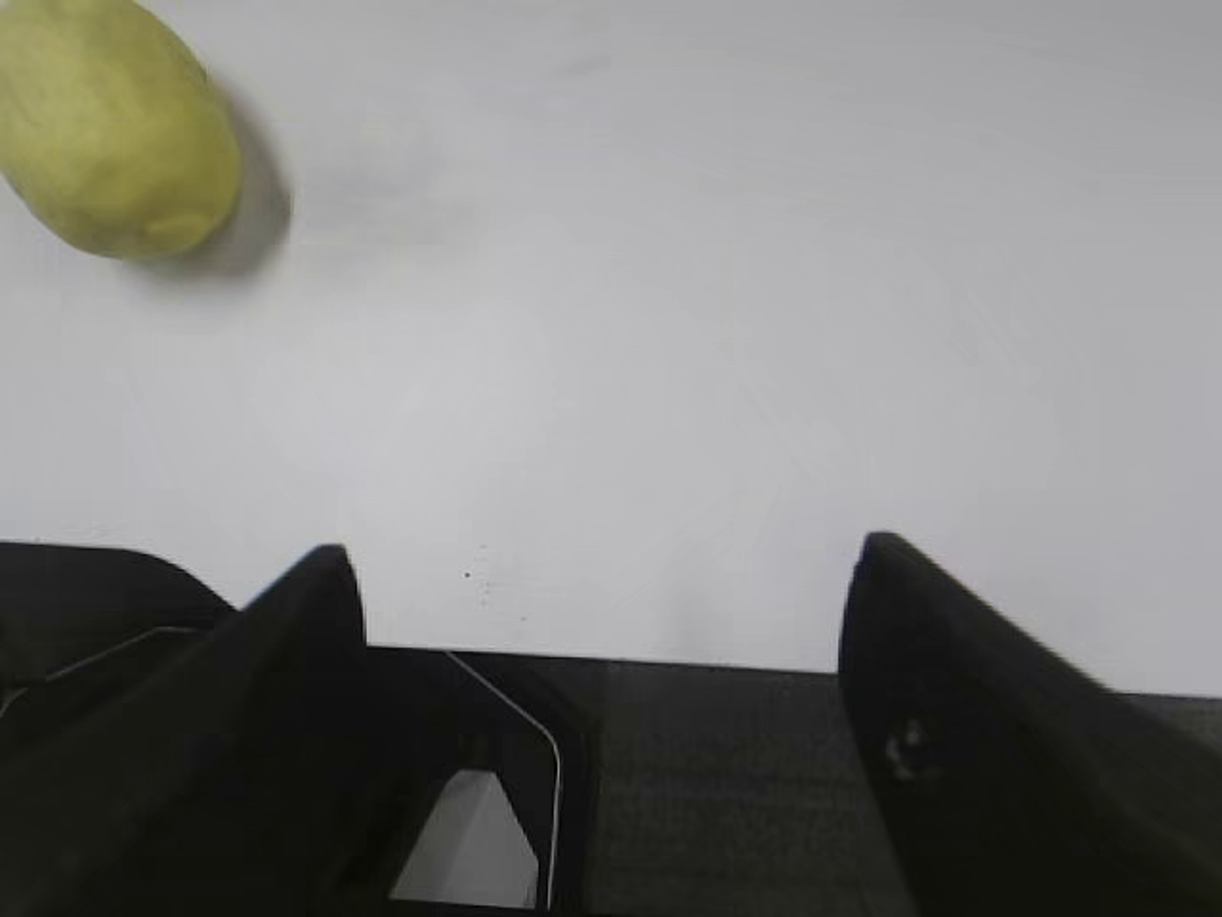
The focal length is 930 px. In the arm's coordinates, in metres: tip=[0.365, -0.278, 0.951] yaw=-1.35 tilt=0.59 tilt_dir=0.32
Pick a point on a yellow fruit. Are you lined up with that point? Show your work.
Yellow fruit: pixel (115, 125)
Where the gripper would land: (631, 594)
Gap right in the picture: about -0.131 m
Gap up in the picture: about 0.123 m
Picture right, in the arm's axes = (cos(yaw), sin(yaw)) = (cos(-1.35), sin(-1.35)) = (0.219, -0.976)
Picture up, in the arm's axes = (-sin(yaw), cos(yaw)) = (0.976, 0.219)
Move = gap right * picture right + gap up * picture up = -0.131 * (0.219, -0.976) + 0.123 * (0.976, 0.219) = (0.091, 0.155) m
Target = tip + move = (0.365, -0.278) + (0.091, 0.155) = (0.456, -0.123) m
Distance to move = sqrt(0.091^2 + 0.155^2) = 0.180 m
Lined up (within 0.02 m)? 0.180 >= 0.02, so no
